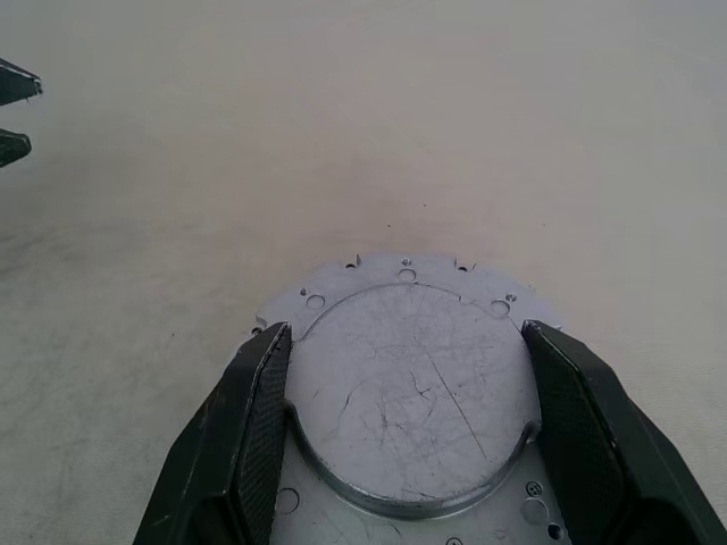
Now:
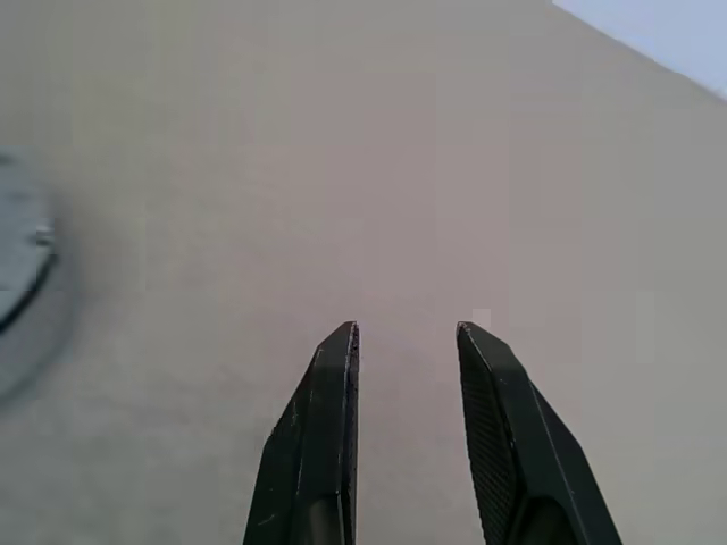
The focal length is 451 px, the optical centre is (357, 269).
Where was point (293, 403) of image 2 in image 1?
on the gripper
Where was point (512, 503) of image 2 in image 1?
on the gripper
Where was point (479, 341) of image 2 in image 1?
on the gripper
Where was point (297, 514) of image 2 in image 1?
on the gripper
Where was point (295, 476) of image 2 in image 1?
on the gripper
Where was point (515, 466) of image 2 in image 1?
on the gripper
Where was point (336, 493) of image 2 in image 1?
on the gripper
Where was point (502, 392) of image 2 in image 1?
on the gripper
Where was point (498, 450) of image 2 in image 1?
on the gripper
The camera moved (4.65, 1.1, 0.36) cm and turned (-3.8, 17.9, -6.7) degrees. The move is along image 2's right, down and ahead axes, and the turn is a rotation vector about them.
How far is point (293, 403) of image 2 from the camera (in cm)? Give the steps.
Same point in image 1: it moves with the camera, so can't triangulate
Estimated depth ≈ 7.5 cm
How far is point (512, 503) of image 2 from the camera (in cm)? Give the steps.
Same point in image 1: it moves with the camera, so can't triangulate
Estimated depth ≈ 6.3 cm
